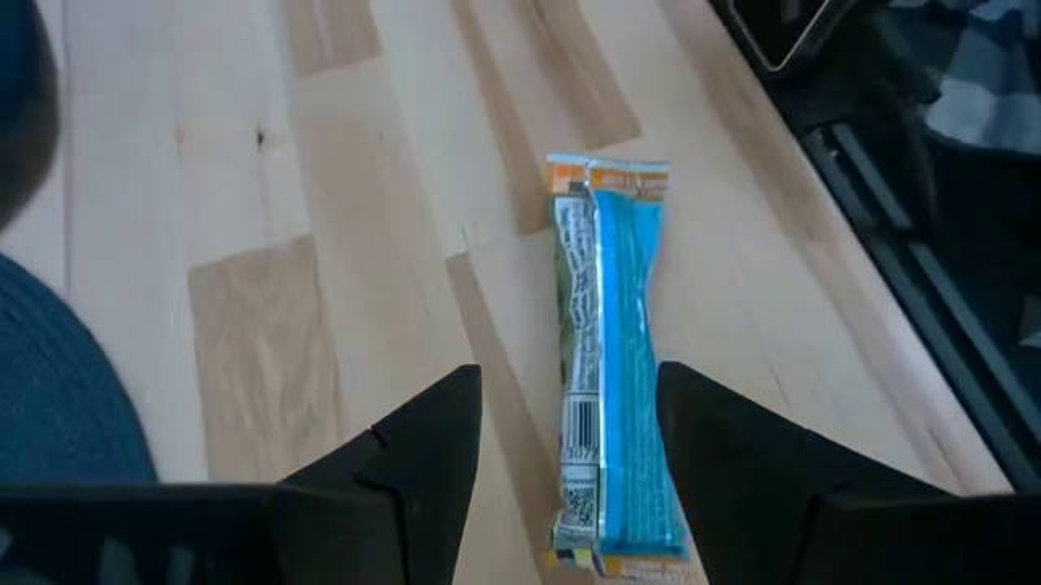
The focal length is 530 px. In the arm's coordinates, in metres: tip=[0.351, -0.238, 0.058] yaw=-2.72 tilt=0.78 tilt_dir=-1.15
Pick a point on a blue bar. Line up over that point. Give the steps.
Blue bar: pixel (615, 368)
Where the gripper would land: (562, 427)
Offset right in the image ≈ 0.016 m
Offset up in the image ≈ 0.017 m
Image right, in the arm's axes = (cos(yaw), sin(yaw)) = (cos(-2.72), sin(-2.72)) = (-0.912, -0.409)
Image up, in the arm's axes = (-sin(yaw), cos(yaw)) = (0.409, -0.912)
Move = offset right * image right + offset up * image up = 0.016 * (-0.912, -0.409) + 0.017 * (0.409, -0.912) = (-0.008, -0.022) m
Target = tip + move = (0.351, -0.238) + (-0.008, -0.022) = (0.343, -0.260) m
Distance to move = sqrt((-0.008)^2 + (-0.022)^2) = 0.023 m
Lined up before the move (within 0.02 m)? 0.023 >= 0.02, so no
